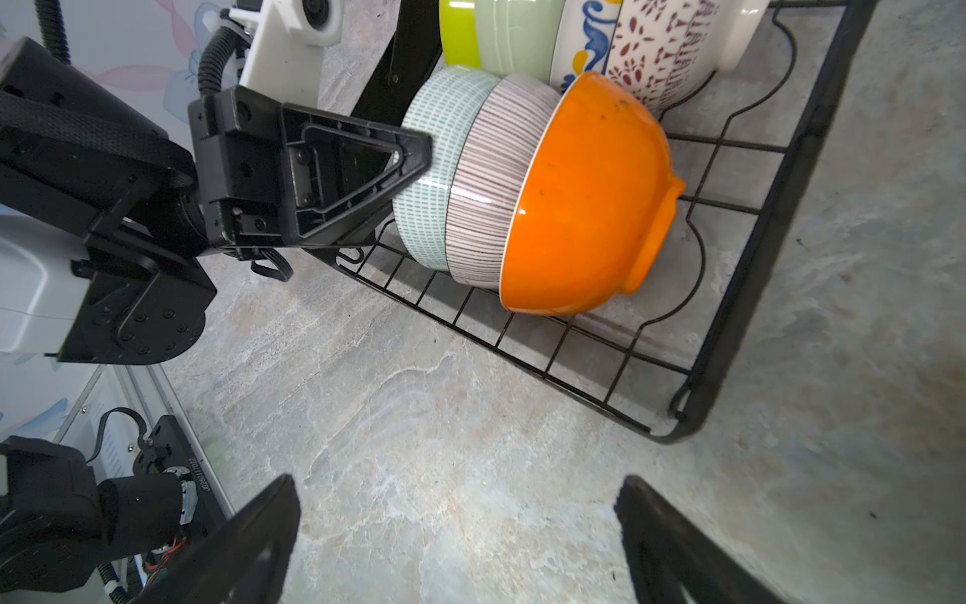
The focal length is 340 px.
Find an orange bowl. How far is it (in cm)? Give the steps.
Position in the image: (601, 187)
Endpoints: (526, 180), (664, 238)
Apparent size = sqrt((664 - 526)^2 + (238 - 180)^2) = 150 px
True size ≈ 6.6 cm
Depth = focal length * true size / apparent size = 340 * 6.6 / 150 = 15.0 cm
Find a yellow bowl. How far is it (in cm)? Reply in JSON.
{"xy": [464, 49], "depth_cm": 22.6}
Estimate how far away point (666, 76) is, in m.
0.182
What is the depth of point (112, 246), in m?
0.153
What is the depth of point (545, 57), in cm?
20.8
